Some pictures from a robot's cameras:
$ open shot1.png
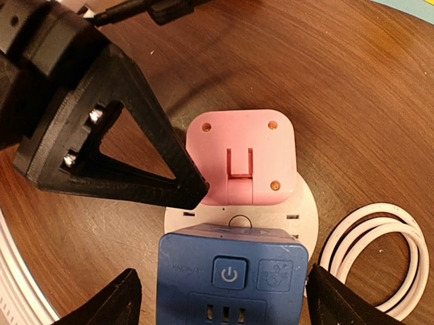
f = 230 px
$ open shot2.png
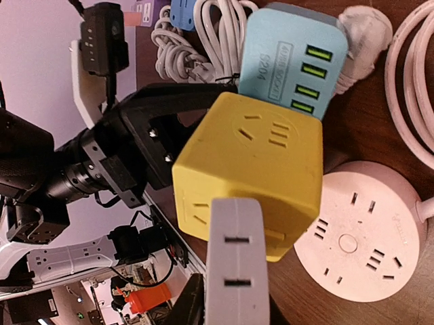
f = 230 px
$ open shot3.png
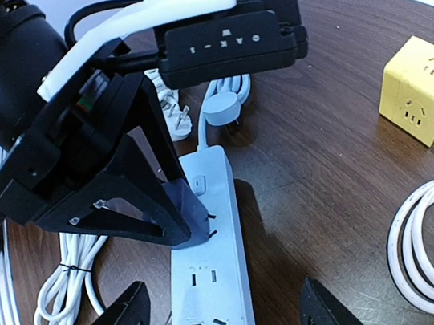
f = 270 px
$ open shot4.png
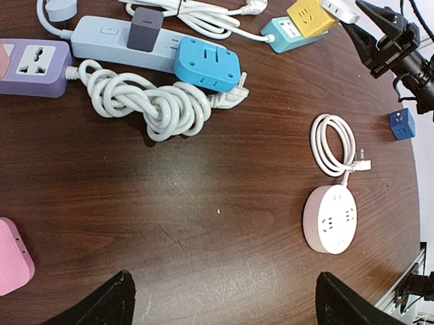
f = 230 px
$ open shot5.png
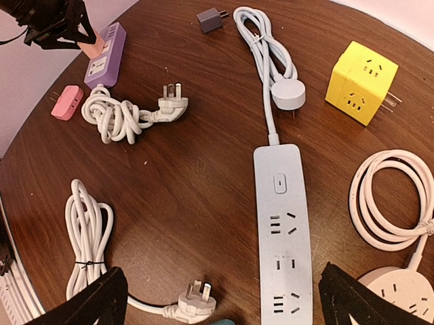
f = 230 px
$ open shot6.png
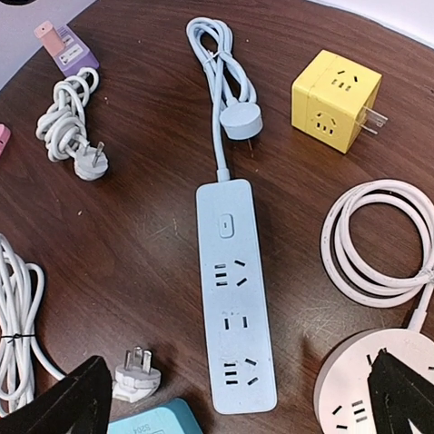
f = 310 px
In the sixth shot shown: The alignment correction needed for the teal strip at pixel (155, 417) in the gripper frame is 60 millimeters left and 118 millimeters down.
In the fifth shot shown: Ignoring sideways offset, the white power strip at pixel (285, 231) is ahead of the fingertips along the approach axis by 81 millimeters.
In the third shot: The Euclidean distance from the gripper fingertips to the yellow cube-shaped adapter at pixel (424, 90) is 186 millimeters.
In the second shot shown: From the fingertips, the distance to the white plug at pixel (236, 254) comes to 35 millimeters.
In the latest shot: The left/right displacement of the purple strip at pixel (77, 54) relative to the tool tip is 221 millimeters left.
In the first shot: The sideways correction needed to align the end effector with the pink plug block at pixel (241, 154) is 10 millimeters right.
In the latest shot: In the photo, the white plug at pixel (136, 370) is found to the left of the gripper.
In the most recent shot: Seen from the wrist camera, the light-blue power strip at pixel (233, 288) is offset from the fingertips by 4 millimeters left.
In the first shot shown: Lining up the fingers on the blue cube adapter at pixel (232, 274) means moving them 3 millimeters right and 17 millimeters up.
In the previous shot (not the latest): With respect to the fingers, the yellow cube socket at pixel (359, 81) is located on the right.
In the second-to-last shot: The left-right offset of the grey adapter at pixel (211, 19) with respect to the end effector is 17 millimeters left.
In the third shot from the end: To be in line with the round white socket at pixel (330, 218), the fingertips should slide 144 millimeters right.
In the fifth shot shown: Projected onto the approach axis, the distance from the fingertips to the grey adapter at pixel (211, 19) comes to 311 millimeters.
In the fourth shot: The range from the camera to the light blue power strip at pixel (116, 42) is 185 millimeters.
